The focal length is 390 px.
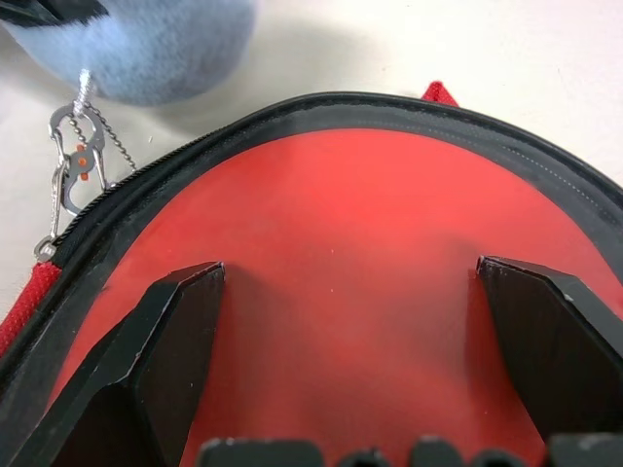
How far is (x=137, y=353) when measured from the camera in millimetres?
61

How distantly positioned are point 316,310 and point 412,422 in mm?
33

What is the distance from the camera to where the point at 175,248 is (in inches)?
4.19

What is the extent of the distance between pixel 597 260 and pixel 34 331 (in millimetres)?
148

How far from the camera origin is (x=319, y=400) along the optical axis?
0.290ft

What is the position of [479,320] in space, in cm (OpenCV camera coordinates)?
(4.4, 2.2, 9.7)

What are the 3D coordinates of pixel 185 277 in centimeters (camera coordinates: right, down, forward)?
(-2.6, 1.0, 8.3)

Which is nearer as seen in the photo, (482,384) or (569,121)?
(482,384)

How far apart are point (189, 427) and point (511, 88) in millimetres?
164

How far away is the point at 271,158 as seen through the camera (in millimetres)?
119

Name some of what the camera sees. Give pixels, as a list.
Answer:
- short chain [70,169]

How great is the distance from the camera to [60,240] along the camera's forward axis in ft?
0.348

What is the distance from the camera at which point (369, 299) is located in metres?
0.099

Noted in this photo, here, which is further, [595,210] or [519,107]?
[519,107]

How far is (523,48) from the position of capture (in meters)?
0.161

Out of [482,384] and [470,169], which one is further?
[470,169]

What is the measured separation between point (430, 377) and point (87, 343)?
8.3 cm

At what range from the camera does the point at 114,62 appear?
10.9 cm
